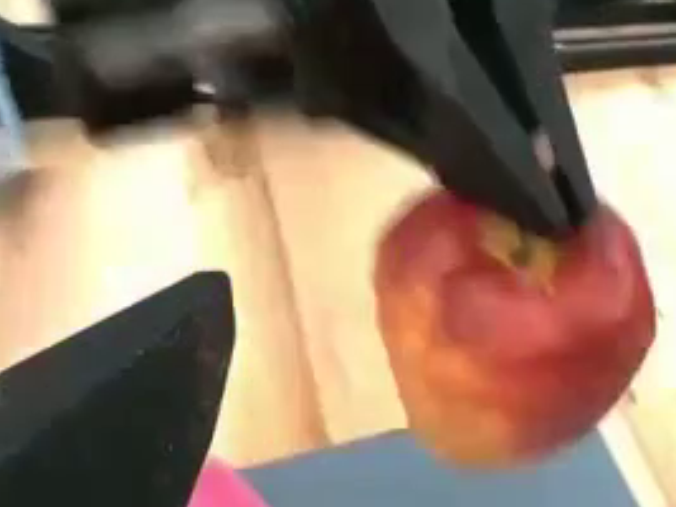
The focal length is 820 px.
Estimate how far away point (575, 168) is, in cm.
18.4
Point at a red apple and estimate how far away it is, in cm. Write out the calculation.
Location: (512, 328)
Endpoints: (513, 224), (513, 460)
Size in pixels = 460 - 224 = 236 px
Physical size ≈ 5.2 cm
Distance = focal length * physical size / size in pixels = 820 * 5.2 / 236 = 18.1 cm
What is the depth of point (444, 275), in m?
0.182
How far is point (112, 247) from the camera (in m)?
0.413
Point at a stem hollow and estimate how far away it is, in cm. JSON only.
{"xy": [530, 257], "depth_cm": 18.3}
